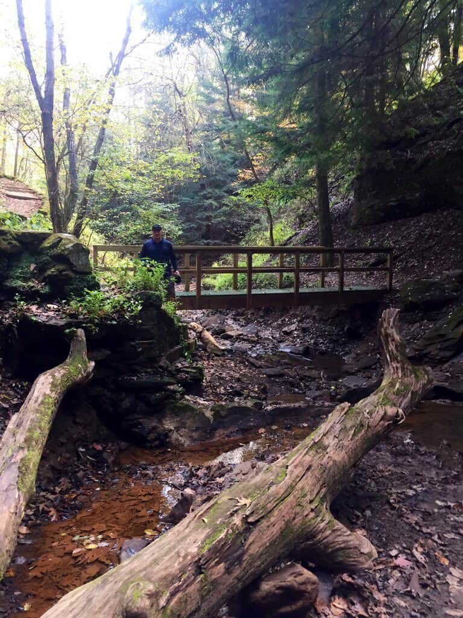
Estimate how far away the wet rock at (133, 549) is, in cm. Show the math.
Edge pixels: (119, 561), (150, 540)
Actual span ≈ 31.5 cm
Span in pixels = √((150 − 119)² + (561 − 540)²) = 37 px
Focal length ≈ 390 px
Depth = focal length × actual span ÷ span in pixels = 390 × 31.5 ÷ 37 = 332.0 cm
